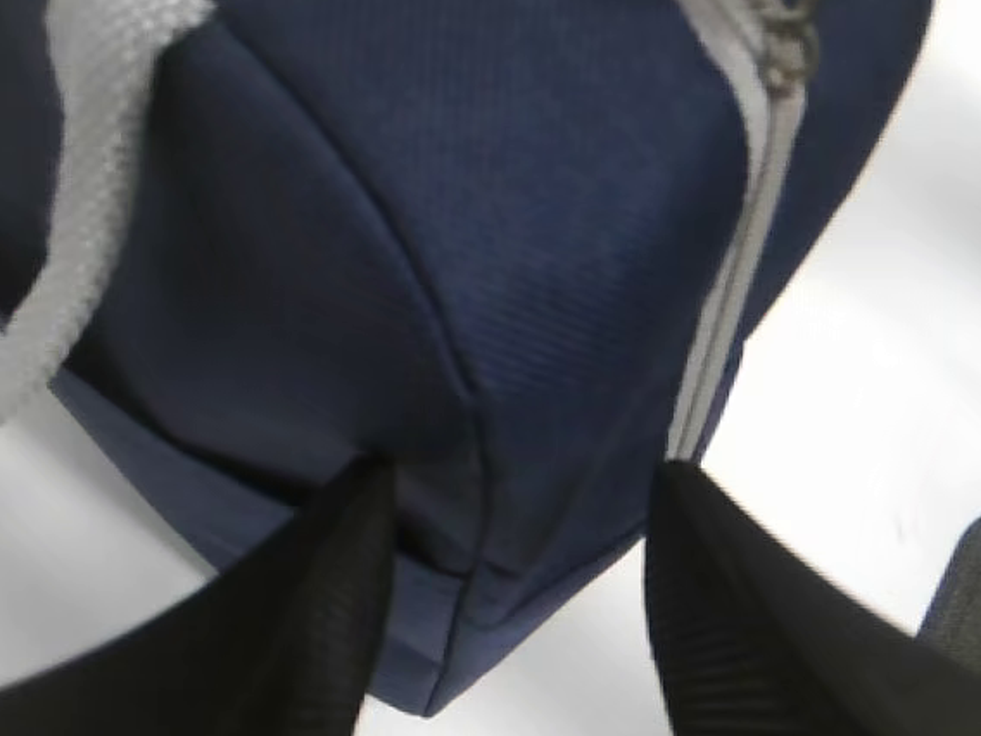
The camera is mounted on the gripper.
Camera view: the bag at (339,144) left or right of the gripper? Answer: left
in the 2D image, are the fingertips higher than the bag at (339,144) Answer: no
